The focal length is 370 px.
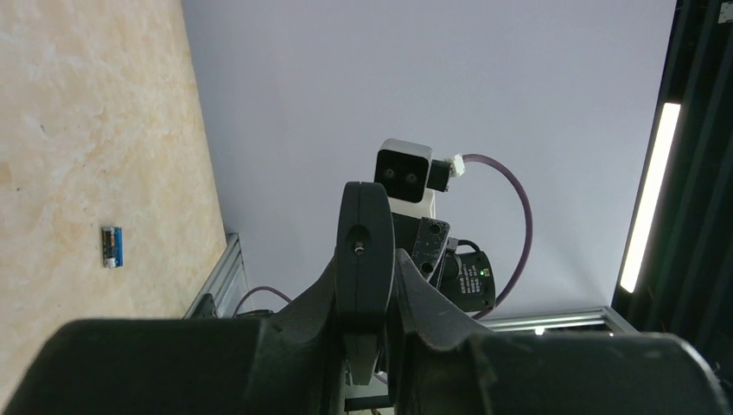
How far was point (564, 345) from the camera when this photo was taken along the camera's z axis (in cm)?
3.5

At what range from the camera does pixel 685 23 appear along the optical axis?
1.799 m

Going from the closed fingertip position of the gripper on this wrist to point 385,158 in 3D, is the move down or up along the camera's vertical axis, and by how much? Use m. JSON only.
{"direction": "up", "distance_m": 0.058}

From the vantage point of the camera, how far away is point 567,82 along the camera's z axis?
75.8cm

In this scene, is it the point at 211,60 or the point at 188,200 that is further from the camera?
the point at 211,60

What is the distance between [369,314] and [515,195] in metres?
0.828

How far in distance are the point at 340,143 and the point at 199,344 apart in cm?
75.0

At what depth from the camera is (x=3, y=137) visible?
27.9 cm

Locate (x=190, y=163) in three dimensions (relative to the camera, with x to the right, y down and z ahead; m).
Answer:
(-0.300, -0.072, 0.613)

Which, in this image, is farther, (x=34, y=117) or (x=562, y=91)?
(x=562, y=91)

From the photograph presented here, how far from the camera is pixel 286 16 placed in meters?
0.675

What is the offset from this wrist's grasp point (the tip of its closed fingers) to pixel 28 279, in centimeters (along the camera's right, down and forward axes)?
(-27.3, 3.8, 14.3)

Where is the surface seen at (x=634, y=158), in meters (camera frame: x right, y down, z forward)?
(0.591, -0.110, 0.833)

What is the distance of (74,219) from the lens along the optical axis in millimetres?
346

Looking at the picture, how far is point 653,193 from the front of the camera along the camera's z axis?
209.1cm

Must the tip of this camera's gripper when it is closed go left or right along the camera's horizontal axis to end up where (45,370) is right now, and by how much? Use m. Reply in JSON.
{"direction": "left", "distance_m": 0.027}

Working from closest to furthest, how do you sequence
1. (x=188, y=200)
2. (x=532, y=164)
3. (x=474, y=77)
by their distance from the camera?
(x=188, y=200)
(x=474, y=77)
(x=532, y=164)

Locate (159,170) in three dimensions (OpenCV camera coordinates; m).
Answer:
(-0.294, -0.051, 0.511)

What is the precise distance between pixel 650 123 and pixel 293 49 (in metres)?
0.770

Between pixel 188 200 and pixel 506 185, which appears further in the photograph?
pixel 506 185

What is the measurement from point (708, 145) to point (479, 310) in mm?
2182

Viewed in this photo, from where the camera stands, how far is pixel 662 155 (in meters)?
2.013

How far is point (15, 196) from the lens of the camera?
0.935ft

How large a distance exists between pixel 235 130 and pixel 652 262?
8.246 ft

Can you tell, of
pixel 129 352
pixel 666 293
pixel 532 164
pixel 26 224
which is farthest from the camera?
pixel 666 293

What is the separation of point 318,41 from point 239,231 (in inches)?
16.94

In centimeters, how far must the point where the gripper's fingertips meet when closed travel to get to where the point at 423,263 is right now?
12.5
